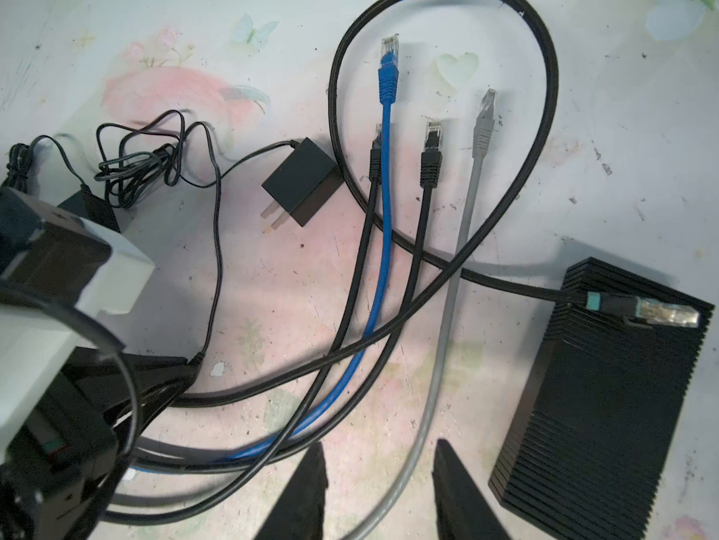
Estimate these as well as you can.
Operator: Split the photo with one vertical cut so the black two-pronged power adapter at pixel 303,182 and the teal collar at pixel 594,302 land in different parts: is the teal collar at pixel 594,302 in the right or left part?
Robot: right
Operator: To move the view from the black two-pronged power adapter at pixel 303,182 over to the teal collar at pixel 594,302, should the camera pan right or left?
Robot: right
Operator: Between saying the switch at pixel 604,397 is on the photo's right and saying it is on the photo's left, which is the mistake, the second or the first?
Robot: the second
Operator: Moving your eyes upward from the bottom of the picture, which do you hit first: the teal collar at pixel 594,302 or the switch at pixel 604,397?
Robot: the switch
